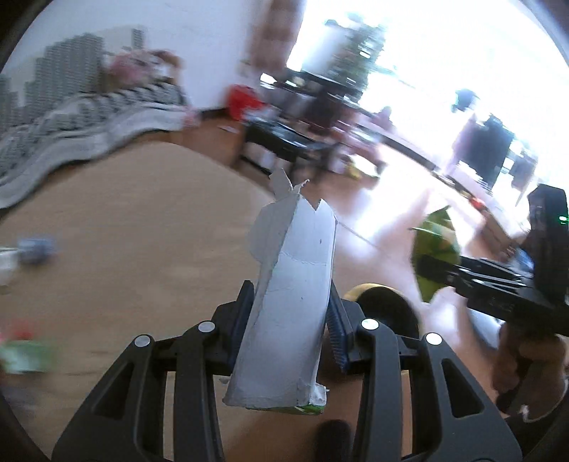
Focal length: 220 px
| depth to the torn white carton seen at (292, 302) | 86mm. |
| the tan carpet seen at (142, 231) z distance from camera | 243mm. |
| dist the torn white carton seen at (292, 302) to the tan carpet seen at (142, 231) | 249mm. |
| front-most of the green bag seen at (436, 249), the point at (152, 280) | The green bag seen at (436, 249). |
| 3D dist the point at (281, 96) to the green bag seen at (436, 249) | 2512mm. |
